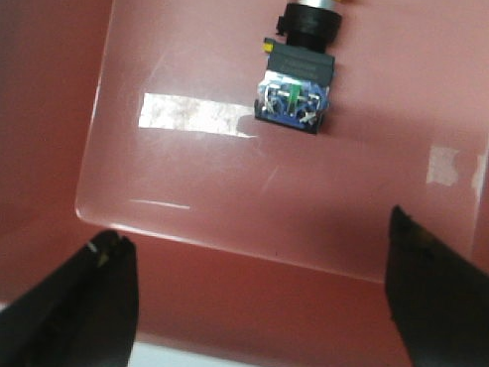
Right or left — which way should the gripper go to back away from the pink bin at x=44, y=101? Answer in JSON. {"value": "right"}
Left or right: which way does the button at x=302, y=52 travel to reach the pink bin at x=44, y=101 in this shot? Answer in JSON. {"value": "left"}
